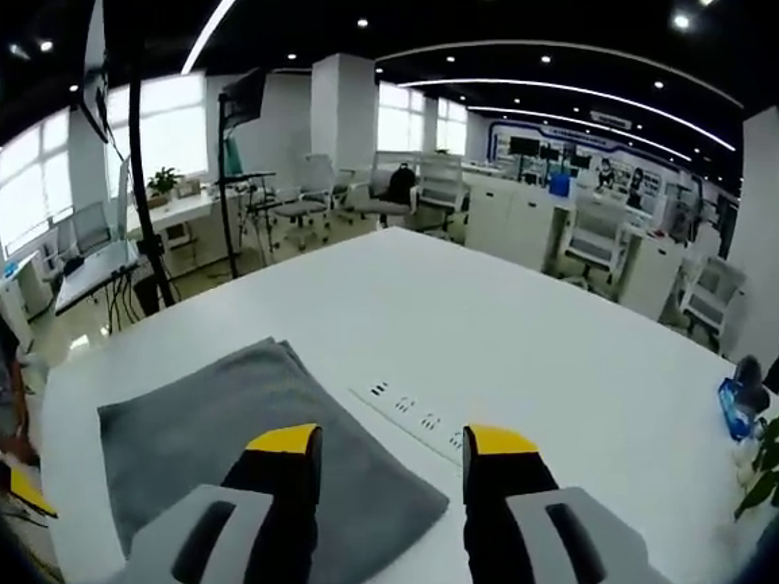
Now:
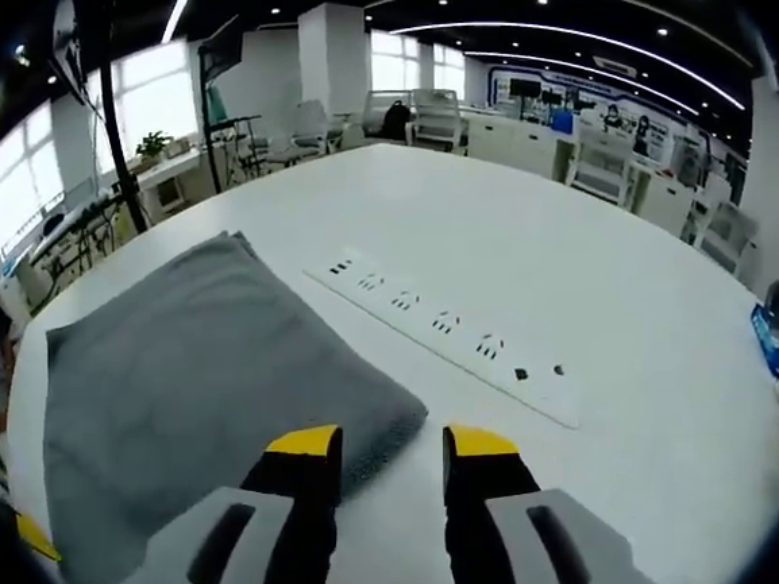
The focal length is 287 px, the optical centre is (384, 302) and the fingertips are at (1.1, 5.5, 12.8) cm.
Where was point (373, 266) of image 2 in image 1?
[403, 387]
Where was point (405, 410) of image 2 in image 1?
[434, 503]
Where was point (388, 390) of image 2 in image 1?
[417, 487]
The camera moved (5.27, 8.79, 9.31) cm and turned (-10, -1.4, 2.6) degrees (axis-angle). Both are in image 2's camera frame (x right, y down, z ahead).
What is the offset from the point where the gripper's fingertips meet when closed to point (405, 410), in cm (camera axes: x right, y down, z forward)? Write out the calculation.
Match in image 1: (434, 503)
Lens distortion: too large to triangulate
Depth ≈ 16.7 cm
Right of the camera ≈ 1.3 cm
Down from the camera ≈ 6.7 cm
From the fingertips = (right, down, depth) − fingertips = (1.3, 6.7, 16.7) − (1.1, 5.5, 12.8) = (0.2, 1.2, 3.9) cm
Would closing now pinch that exact spot? no
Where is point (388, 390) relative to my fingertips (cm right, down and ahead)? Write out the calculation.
Match in image 1: (417, 487)
Lens distortion: too large to triangulate
Depth ≈ 17.6 cm
Right of the camera ≈ 0.2 cm
Down from the camera ≈ 5.6 cm
From the fingertips = (right, down, depth) − fingertips = (0.2, 5.6, 17.6) − (1.1, 5.5, 12.8) = (-0.9, 0.1, 4.8) cm
Would closing now pinch that exact spot? no
